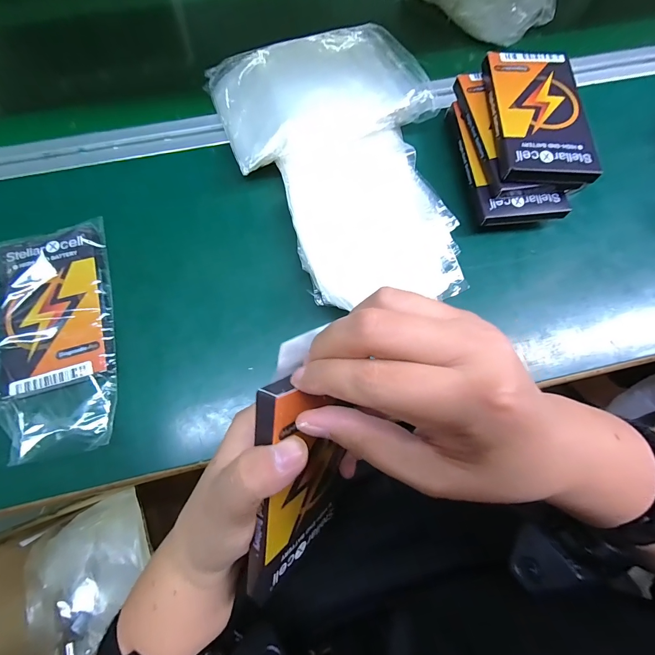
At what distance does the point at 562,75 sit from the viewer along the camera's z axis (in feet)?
1.036

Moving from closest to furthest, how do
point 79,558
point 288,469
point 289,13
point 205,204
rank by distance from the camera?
point 288,469
point 205,204
point 289,13
point 79,558

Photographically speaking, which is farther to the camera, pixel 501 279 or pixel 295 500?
pixel 501 279

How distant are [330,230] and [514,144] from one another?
167 millimetres

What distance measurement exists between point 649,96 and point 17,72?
971 mm

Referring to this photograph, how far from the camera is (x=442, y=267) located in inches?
11.91

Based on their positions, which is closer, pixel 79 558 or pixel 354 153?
pixel 354 153

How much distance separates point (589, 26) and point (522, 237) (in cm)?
69.3

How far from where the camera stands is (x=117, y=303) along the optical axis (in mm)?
281

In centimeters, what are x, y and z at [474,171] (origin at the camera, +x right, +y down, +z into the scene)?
(13.5, -14.3, 31.4)

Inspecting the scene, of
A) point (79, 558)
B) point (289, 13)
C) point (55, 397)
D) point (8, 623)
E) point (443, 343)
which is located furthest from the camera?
point (79, 558)

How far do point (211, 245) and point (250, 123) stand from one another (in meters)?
0.119

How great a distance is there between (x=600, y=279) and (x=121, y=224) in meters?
0.444

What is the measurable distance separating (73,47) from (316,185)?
61.2 cm

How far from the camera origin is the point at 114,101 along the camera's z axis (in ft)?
2.136

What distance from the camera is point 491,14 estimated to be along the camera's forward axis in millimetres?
370

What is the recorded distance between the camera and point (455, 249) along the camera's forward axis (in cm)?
31.0

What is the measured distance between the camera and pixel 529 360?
29.0 centimetres

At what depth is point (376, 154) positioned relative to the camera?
32.7 cm

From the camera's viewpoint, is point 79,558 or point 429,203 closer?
point 429,203

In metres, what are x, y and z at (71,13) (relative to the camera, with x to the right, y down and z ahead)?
(-0.413, -0.506, 0.535)

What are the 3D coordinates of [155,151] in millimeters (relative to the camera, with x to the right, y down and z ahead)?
(-180, -184, 349)

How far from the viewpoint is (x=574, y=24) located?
0.672 m
